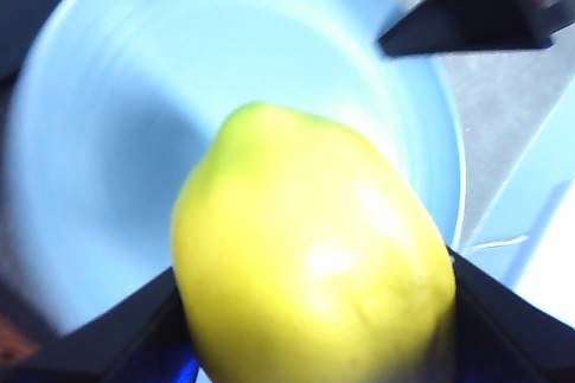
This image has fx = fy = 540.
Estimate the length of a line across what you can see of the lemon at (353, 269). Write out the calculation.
Real size ≈ 5.4 cm
Edges: (174, 269), (452, 269)
Size in the image = 452 − 174 = 278 px
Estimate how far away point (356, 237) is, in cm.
9.5
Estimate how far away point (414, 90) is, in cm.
28.2
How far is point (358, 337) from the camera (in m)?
0.092
